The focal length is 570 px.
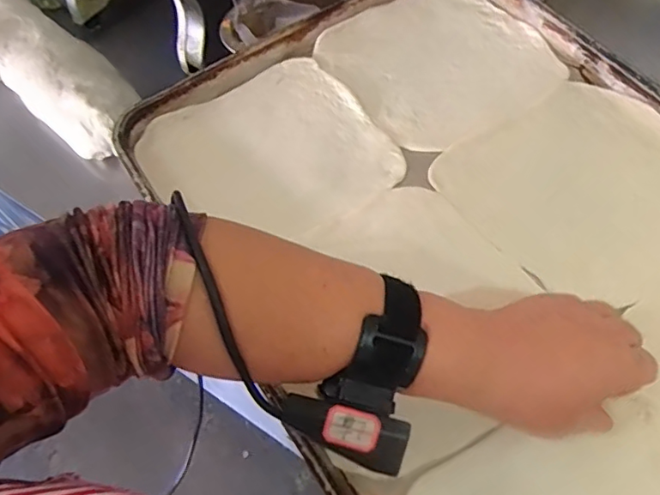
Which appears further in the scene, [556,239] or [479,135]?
[479,135]

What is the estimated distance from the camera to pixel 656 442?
0.367m

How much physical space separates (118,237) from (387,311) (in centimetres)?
14.1

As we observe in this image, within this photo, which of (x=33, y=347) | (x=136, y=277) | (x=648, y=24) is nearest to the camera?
(x=33, y=347)

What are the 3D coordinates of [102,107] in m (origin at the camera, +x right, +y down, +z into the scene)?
(-0.288, -0.176, 0.724)

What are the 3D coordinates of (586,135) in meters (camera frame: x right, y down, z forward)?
(0.218, -0.095, 0.492)

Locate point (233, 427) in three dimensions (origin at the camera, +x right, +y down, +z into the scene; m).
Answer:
(-0.231, 0.429, 1.341)

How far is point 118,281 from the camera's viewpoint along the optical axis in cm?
26.9

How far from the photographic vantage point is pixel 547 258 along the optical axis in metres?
0.433

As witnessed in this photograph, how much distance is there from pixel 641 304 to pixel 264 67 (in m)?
0.389

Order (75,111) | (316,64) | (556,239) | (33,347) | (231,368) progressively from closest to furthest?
(33,347) < (231,368) < (556,239) < (316,64) < (75,111)

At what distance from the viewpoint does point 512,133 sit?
499mm

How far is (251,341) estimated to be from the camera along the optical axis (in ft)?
0.950

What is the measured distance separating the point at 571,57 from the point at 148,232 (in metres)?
0.436

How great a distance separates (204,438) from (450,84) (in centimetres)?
108.3

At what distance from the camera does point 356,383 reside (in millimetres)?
307

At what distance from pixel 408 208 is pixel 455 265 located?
0.211 feet

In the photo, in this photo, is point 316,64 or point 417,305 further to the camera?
point 316,64

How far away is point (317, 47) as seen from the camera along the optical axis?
0.573 meters

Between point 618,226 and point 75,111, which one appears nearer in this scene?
point 618,226

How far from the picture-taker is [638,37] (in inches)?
23.19

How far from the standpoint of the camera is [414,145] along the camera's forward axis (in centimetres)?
50.1

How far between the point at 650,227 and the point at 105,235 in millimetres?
393
